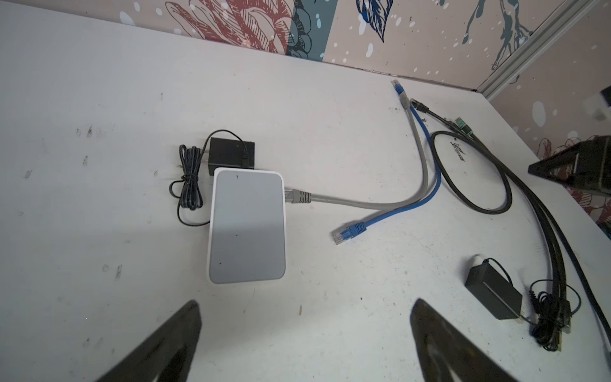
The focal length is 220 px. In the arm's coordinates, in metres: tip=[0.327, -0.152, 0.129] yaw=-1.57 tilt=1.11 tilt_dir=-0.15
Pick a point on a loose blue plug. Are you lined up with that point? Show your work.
Loose blue plug: pixel (347, 231)
Spot straight below the gripper: (262, 331)
Error right in the image ≈ 0.088 m
Error up in the image ≈ 0.091 m
Image right, in the arm's axes = (cos(yaw), sin(yaw)) = (cos(-1.57), sin(-1.57)) = (0.001, -1.000)
Image up, in the arm's axes = (-sin(yaw), cos(yaw)) = (1.000, 0.001)
Move = error right * image right + error up * image up = 0.088 * (0.001, -1.000) + 0.091 * (1.000, 0.001) = (0.091, -0.088) m
Target = tip + move = (0.327, -0.152) + (0.091, -0.088) = (0.418, -0.240) m
Length of the move = sqrt(0.091^2 + (-0.088)^2) = 0.127 m
Lined up (within 0.02 m)? 0.127 >= 0.02, so no
